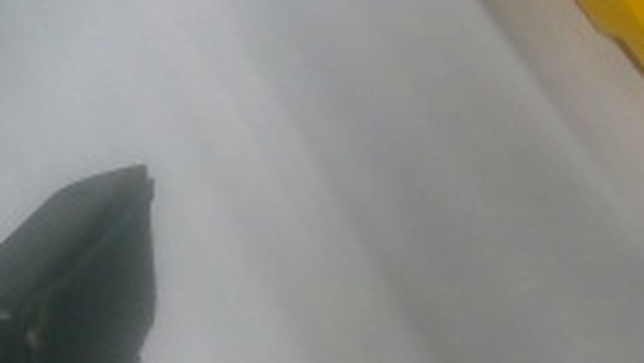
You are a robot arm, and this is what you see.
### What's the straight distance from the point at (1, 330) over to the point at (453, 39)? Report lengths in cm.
23.3

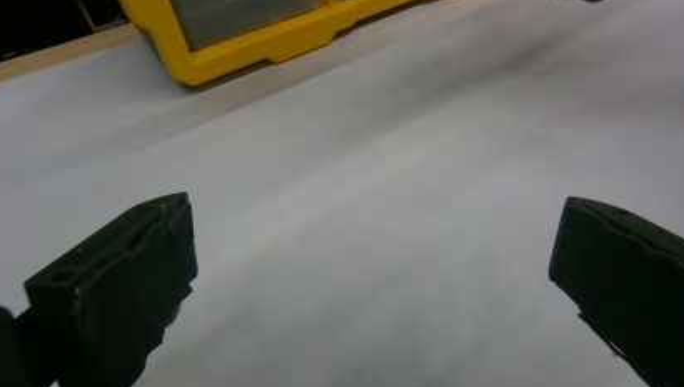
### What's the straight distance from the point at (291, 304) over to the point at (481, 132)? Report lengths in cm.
15.3

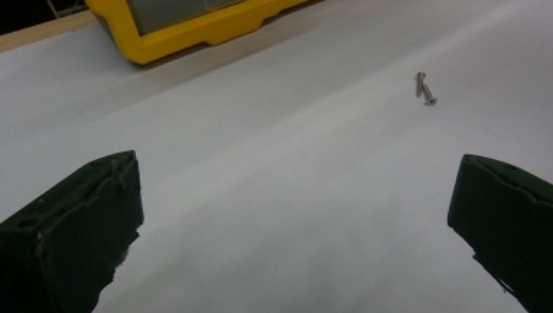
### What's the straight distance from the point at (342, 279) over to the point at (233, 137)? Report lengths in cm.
11.2

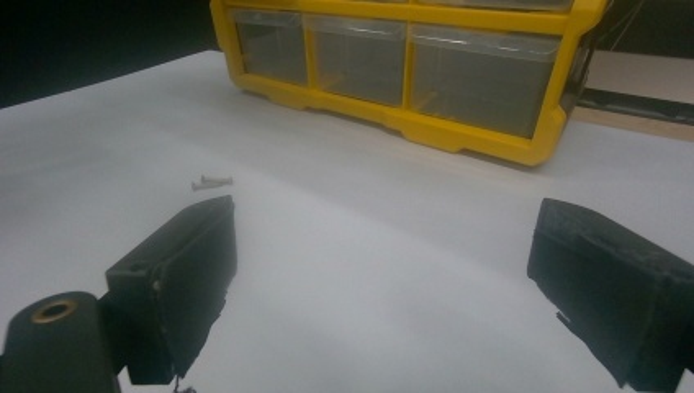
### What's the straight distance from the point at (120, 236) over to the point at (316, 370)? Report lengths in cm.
18.3

